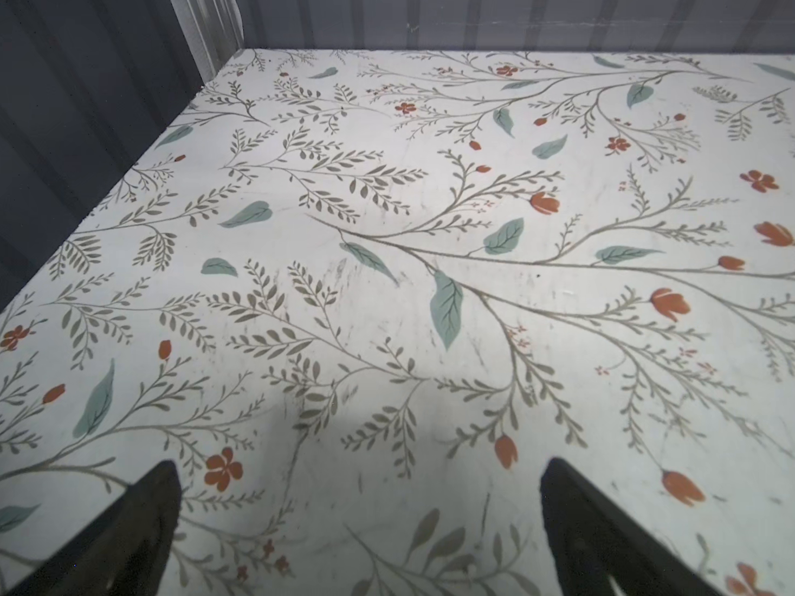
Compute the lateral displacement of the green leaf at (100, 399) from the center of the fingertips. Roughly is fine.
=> That's 4 inches left.
